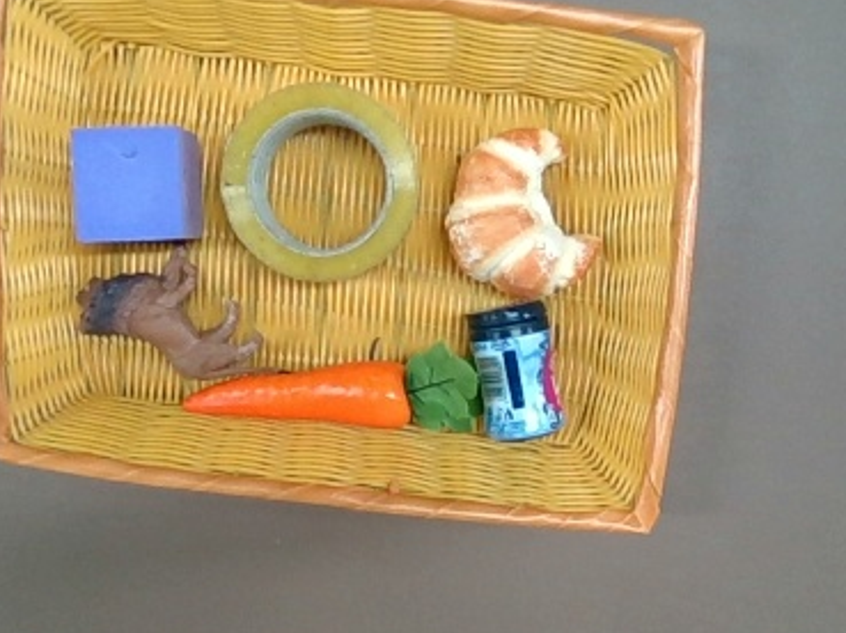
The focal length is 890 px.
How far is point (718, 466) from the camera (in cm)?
57.9
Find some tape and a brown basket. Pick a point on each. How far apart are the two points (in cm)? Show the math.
Tape: at (296, 108), depth ≈ 50.7 cm
Brown basket: at (88, 40), depth ≈ 53.1 cm
Difference across the image ≈ 13.9 cm
Depth difference = 53.1 - 50.7 = 2.4 cm
Distance = √(difference across the image² + depth difference²) = √(13.9² + 2.4²) = 14.1 cm
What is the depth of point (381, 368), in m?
0.545
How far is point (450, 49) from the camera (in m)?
0.514
